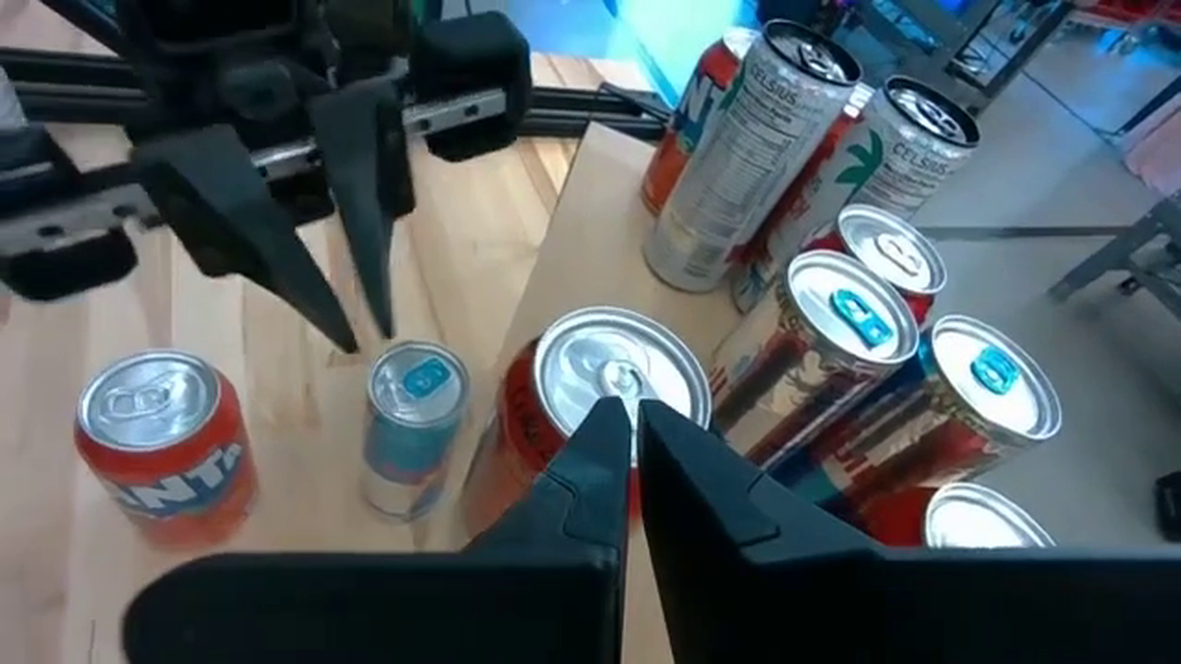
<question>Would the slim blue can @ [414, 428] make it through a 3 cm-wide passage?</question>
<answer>no</answer>
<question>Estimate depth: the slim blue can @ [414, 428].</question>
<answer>Estimated at 11.6 in.</answer>
